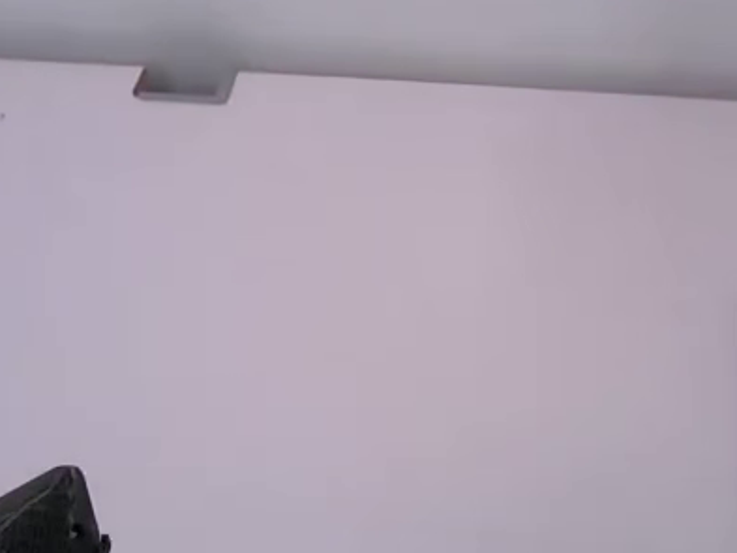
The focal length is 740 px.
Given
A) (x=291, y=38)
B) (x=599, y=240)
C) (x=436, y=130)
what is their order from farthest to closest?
(x=291, y=38)
(x=436, y=130)
(x=599, y=240)

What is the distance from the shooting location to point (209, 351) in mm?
391

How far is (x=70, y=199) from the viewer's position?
1.485 ft

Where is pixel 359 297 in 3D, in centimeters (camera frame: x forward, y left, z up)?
(40.0, 0.4, -1.1)

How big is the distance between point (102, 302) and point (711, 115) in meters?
0.383

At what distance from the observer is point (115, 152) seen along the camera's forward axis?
470 millimetres

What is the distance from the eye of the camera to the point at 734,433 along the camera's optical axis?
1.121ft

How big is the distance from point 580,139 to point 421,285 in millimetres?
145

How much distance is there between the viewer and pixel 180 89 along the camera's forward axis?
534 mm

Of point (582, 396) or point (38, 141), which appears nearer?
point (582, 396)

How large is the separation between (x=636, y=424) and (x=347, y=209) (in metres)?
0.199

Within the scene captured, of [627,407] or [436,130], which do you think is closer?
[627,407]

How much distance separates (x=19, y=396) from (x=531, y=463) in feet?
0.834

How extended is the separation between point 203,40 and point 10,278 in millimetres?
203

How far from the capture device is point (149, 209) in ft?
1.458

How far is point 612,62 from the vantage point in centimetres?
47.3

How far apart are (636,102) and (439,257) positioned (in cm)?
17.7

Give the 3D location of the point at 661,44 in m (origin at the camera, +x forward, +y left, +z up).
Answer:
(0.454, -0.190, 0.151)

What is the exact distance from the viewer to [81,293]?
0.417 metres

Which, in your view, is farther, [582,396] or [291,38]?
[291,38]

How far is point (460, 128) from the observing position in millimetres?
459

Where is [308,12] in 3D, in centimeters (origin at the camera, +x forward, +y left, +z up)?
(47.9, 3.9, 17.3)

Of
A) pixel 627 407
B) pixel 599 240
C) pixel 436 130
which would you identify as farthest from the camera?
pixel 436 130
